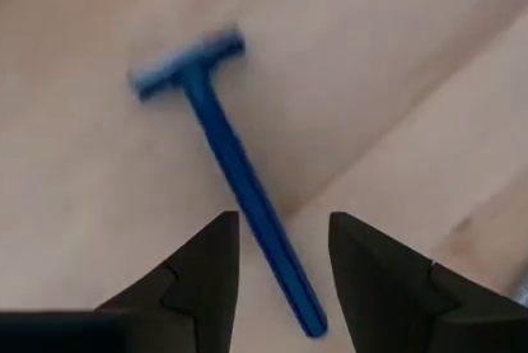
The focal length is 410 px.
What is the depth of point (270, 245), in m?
0.14
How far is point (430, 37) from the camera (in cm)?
14.7
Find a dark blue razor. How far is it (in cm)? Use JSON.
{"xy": [232, 158], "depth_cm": 13.6}
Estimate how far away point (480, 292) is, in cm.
6.4
